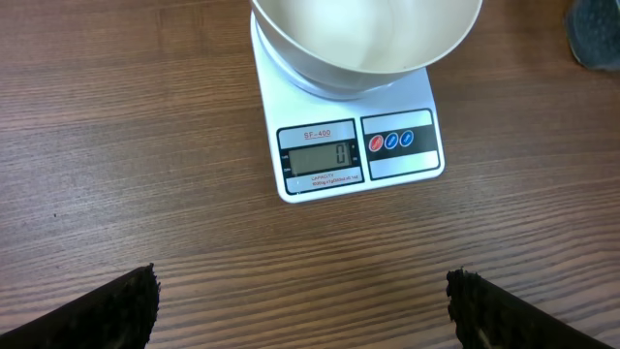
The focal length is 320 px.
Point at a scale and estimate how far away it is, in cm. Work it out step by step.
Pixel: (356, 142)
Edge pixels: (264, 110), (429, 82)
Apparent size = sqrt((429 - 264)^2 + (110 - 82)^2) = 167 px
Real size: about 15.1 cm
Distance from the camera = focal length * real size / apparent size = 320 * 15.1 / 167 = 28.9 cm
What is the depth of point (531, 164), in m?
0.32
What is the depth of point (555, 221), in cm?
31.0
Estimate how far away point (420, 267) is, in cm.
28.3
